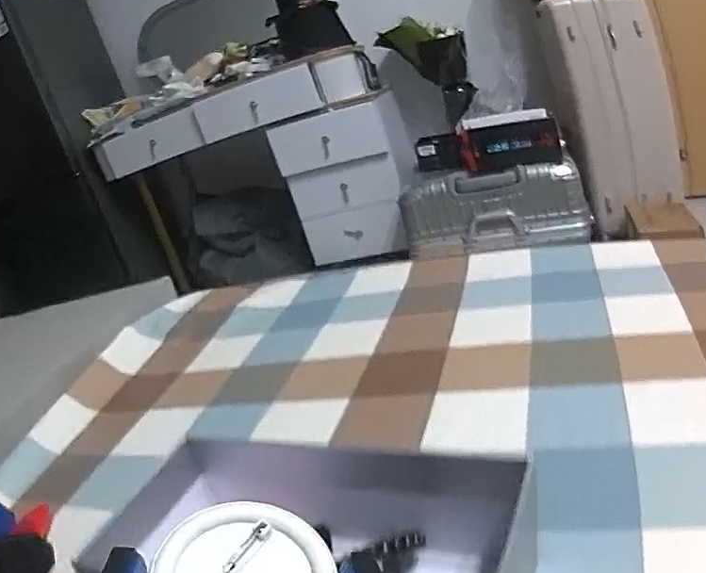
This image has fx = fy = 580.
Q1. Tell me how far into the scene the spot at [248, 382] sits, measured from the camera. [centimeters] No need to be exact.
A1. 48 cm

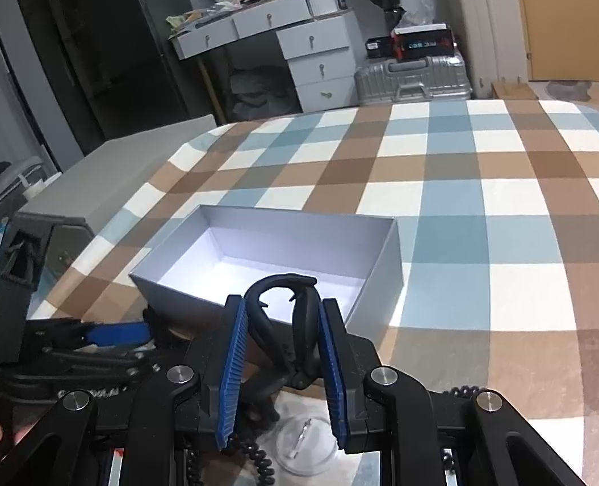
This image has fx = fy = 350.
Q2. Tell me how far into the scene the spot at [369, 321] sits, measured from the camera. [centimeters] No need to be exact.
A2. 20 cm

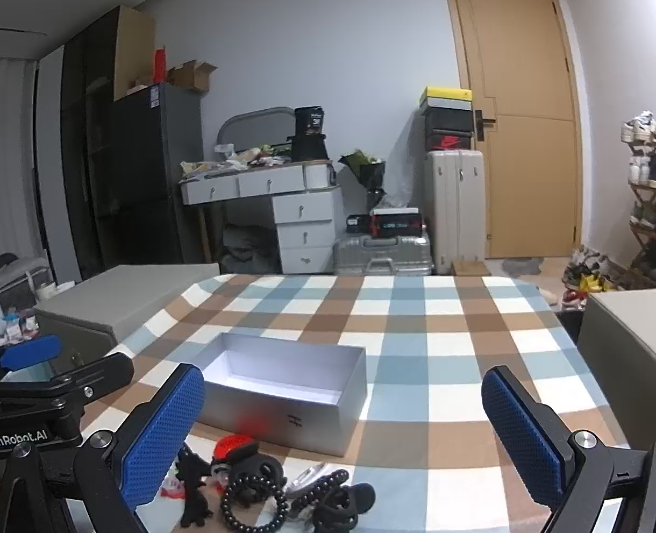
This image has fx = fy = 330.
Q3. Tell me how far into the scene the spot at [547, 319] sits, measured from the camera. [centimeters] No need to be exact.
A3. 44 cm

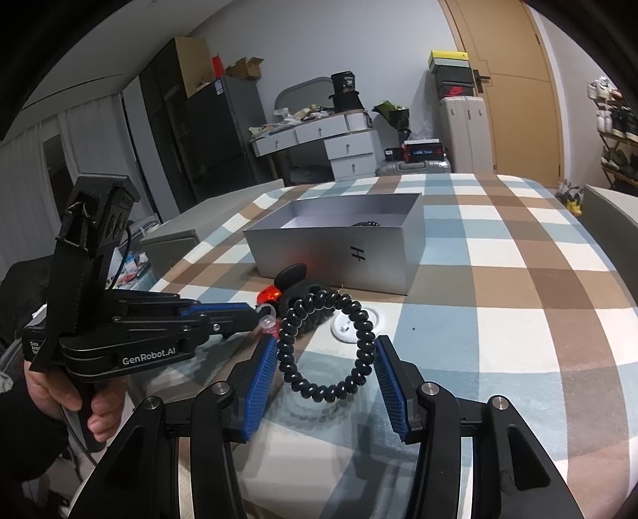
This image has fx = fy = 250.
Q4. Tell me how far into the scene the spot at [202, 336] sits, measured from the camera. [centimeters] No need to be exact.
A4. 14 cm

